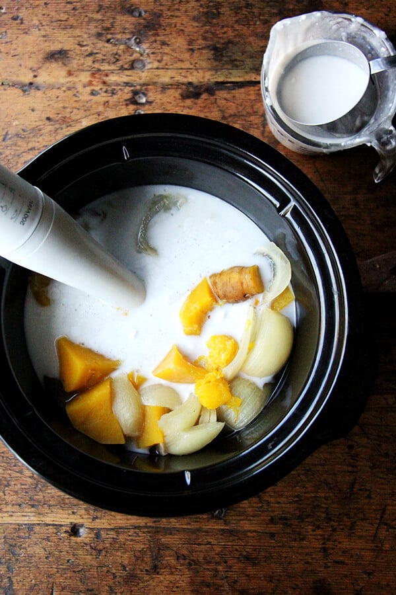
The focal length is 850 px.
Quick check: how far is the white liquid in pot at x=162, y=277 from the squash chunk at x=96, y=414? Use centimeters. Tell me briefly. Roughly 11.8 cm in a straight line.
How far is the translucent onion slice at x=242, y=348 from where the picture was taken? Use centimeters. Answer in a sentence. The camera is 65.3 cm from the translucent onion slice at x=242, y=348.
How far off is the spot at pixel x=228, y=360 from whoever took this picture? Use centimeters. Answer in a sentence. The spot at pixel x=228, y=360 sits about 65.5 cm away.
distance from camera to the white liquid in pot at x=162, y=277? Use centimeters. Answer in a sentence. I'd estimate 66.9 cm.
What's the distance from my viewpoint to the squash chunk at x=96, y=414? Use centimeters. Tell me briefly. Roughly 64.5 cm from the viewpoint.
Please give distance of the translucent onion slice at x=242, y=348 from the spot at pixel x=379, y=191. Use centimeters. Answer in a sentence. That's roughly 18.2 cm.
